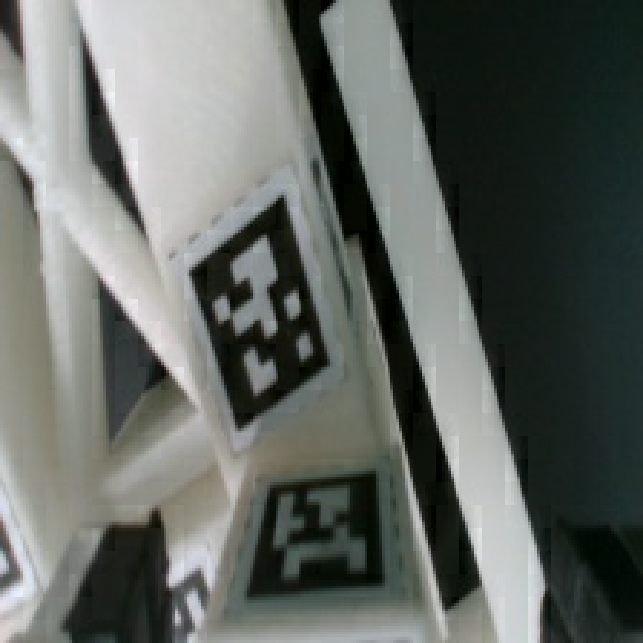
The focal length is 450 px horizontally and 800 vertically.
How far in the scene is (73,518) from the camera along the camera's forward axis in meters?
0.10

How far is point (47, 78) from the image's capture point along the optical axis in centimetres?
8.7

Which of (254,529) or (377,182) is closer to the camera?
(254,529)

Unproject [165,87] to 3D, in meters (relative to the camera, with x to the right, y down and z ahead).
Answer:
(-0.027, -0.022, 0.078)

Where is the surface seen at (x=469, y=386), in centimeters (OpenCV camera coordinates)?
(4.9, 1.3, 15.6)

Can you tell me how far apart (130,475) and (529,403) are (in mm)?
142

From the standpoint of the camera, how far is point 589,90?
15.5 cm

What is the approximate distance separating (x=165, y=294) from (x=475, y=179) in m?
0.11

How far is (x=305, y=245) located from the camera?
8.1cm

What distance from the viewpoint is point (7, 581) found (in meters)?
0.09

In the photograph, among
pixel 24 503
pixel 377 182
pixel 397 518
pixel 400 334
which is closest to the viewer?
pixel 397 518

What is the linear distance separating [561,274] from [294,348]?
0.12m

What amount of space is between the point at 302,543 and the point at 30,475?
61 millimetres

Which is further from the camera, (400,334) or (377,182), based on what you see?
(400,334)

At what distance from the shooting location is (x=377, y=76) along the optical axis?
0.14 meters

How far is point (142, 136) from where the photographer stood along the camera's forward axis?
0.259 feet

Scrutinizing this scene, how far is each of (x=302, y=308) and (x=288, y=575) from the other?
0.03 meters

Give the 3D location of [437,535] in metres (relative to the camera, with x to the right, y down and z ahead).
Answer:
(0.048, 0.052, 0.194)

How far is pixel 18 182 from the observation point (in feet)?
0.33

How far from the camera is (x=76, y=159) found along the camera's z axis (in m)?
0.09

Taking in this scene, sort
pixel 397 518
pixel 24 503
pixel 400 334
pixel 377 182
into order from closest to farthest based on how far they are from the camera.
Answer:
1. pixel 397 518
2. pixel 24 503
3. pixel 377 182
4. pixel 400 334
